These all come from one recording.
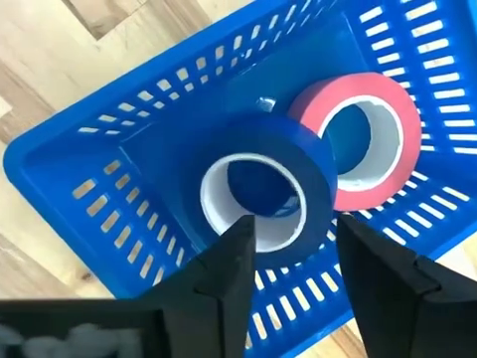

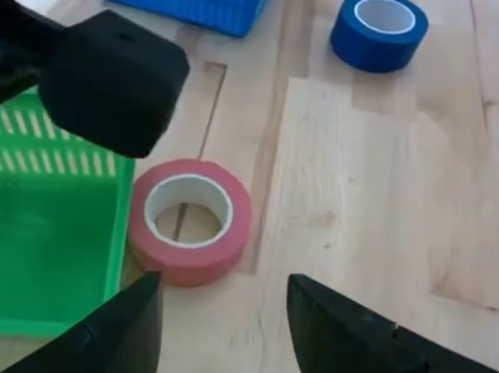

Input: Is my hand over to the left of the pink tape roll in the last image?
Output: no
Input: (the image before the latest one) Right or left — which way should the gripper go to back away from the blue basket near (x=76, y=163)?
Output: right
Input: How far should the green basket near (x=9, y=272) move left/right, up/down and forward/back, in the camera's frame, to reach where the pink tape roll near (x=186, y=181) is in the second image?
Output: right by 89 millimetres; up by 46 millimetres; forward by 7 millimetres
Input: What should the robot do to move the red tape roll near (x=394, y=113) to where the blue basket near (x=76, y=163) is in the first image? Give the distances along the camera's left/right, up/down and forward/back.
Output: left by 123 millimetres; down by 23 millimetres; back by 30 millimetres
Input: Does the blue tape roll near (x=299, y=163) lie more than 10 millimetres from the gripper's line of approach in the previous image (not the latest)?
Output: yes
